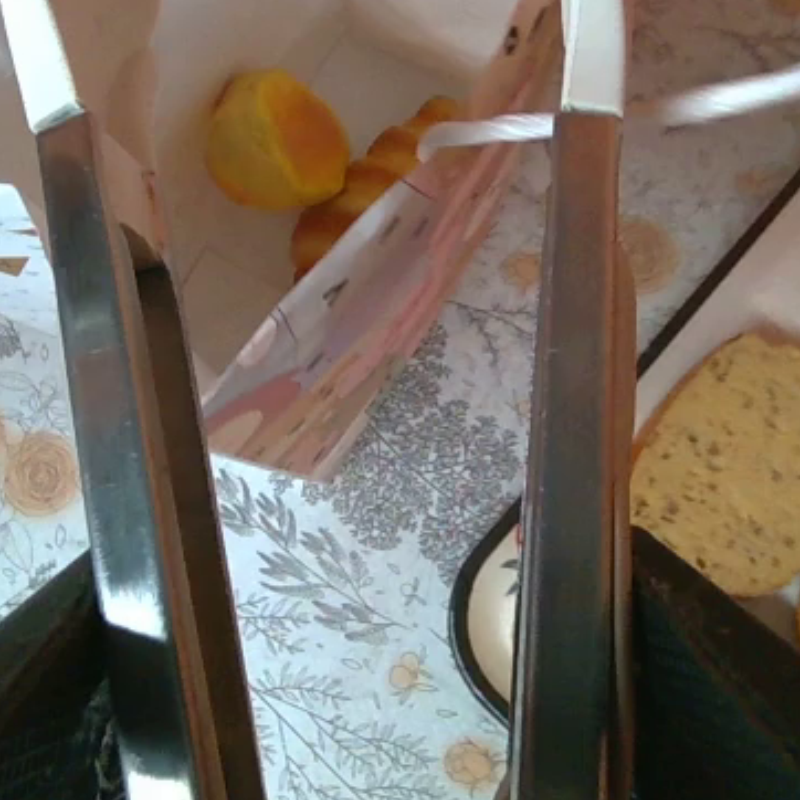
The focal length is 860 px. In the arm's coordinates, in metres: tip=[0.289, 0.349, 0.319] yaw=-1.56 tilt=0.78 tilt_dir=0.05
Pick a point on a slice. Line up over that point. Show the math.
Slice: pixel (741, 465)
Spot straight below the gripper: (399, 564)
Gap right in the image ~ 0.146 m
Gap up in the image ~ 0.038 m
Image right, in the arm's axes = (cos(yaw), sin(yaw)) = (cos(-1.56), sin(-1.56)) = (0.011, -1.000)
Image up, in the arm's axes = (-sin(yaw), cos(yaw)) = (1.000, 0.011)
Move = gap right * image right + gap up * image up = 0.146 * (0.011, -1.000) + 0.038 * (1.000, 0.011) = (0.040, -0.146) m
Target = tip + move = (0.289, 0.349) + (0.040, -0.146) = (0.329, 0.203) m
Distance to move = sqrt(0.040**2 + (-0.146)**2) = 0.151 m
Already lined up (within 0.02 m)? 0.151 >= 0.02, so no
